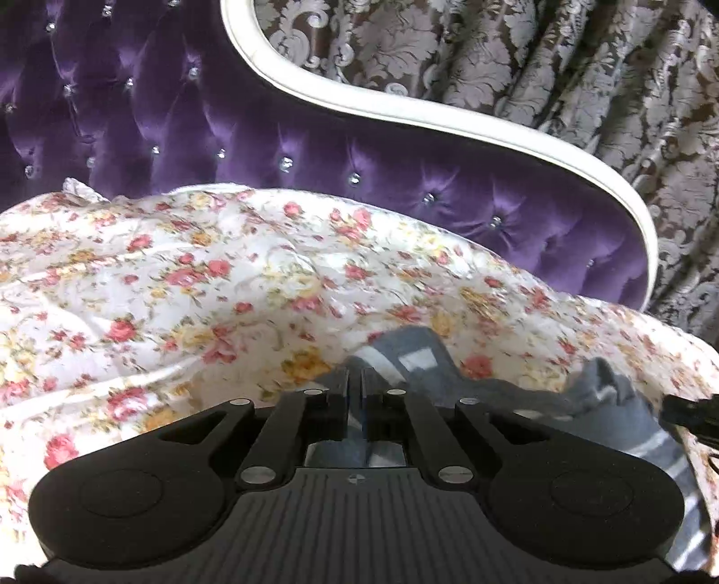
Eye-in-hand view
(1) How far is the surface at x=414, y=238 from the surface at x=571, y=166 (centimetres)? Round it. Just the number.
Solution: 28
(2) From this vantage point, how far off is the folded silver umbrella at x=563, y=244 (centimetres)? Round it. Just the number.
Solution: can't see any folded silver umbrella
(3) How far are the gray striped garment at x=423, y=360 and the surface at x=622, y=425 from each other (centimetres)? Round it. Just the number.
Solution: 22
